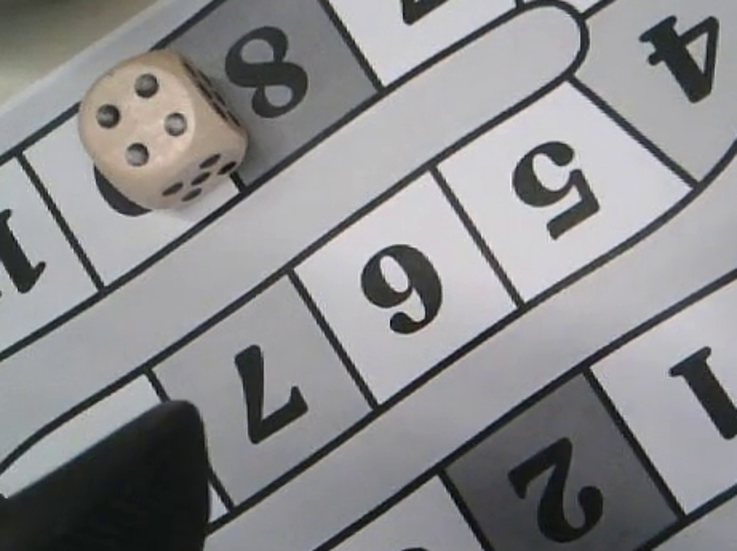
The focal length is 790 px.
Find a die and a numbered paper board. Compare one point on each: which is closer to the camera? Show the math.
Die: pixel (159, 130), depth: about 18.5 cm
Numbered paper board: pixel (478, 326), depth: about 20.6 cm
Compare the depths: 18.5 < 20.6
Closer: die
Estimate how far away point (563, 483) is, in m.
0.203
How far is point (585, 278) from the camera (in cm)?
20.4
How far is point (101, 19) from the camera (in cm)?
21.7
